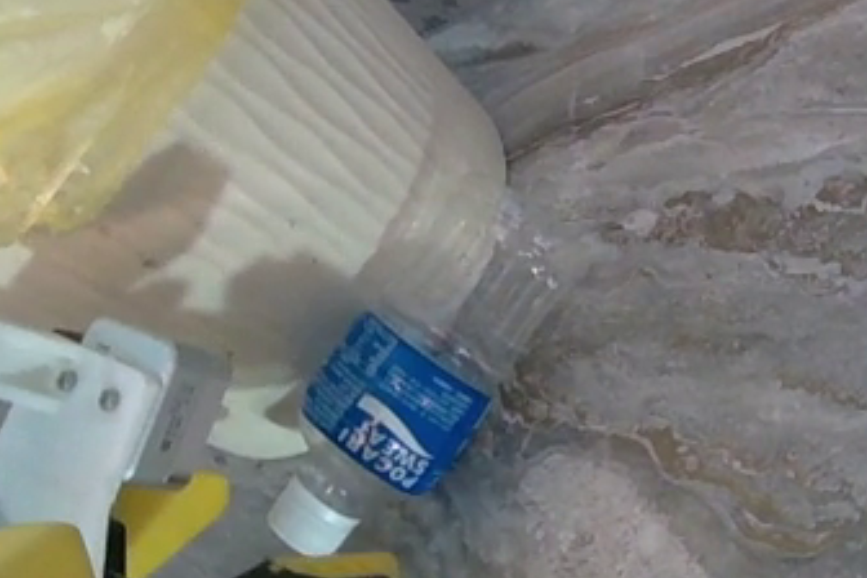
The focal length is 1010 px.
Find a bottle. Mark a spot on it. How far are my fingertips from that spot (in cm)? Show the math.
Where the fingertips would meet: pixel (590, 563), depth ≈ 9.3 cm
Bottle: pixel (401, 398), depth ≈ 37.2 cm
Forward = object depth − fingertip depth = 37.2 − 9.3 = 27.9 cm
Right of the fingertips ≈ -6.7 cm
Down from the fingertips ≈ 4.5 cm
Distance = √(forward² + right² + down²) = √(27.9² + (-6.7)² + 4.5²) = 29.0 cm
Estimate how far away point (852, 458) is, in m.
0.32
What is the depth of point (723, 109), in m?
0.44
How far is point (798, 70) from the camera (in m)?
0.42
